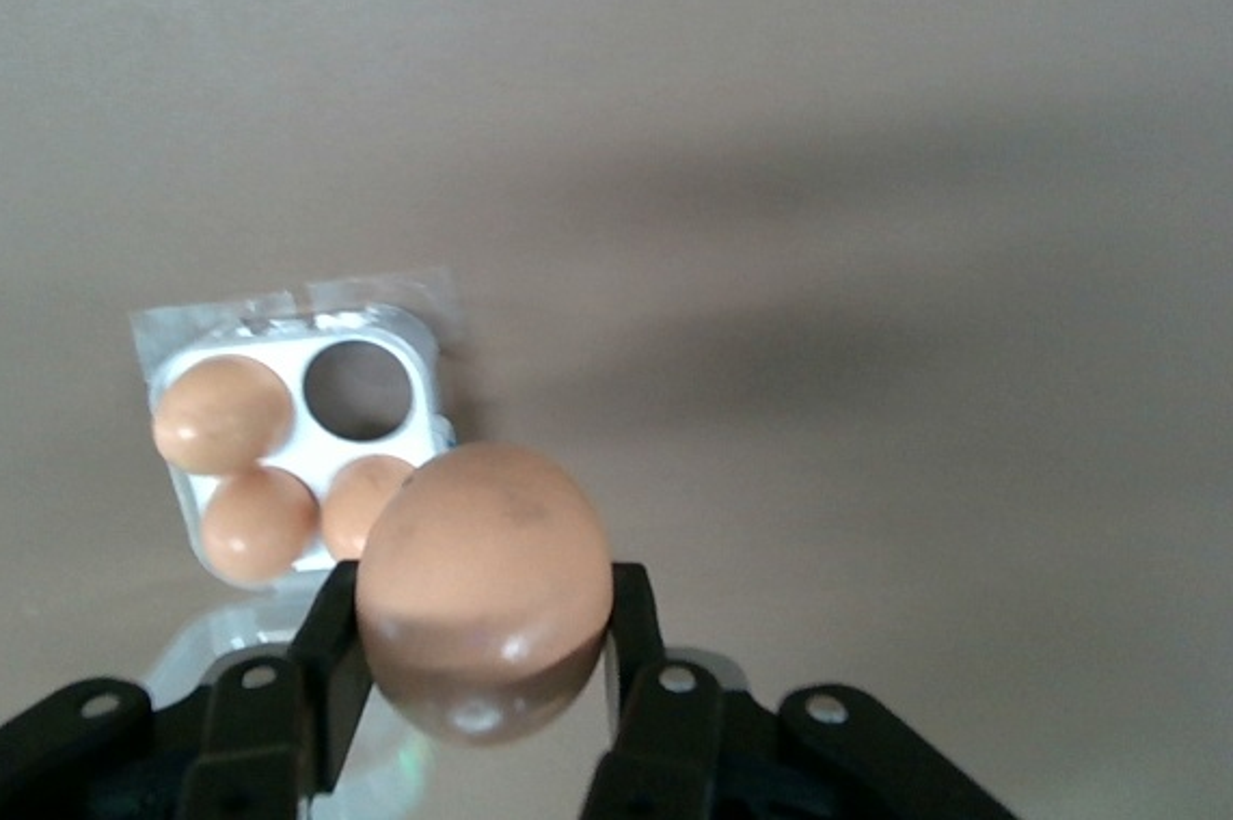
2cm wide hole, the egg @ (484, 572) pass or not no
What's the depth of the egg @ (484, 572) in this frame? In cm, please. That's 13.5cm.
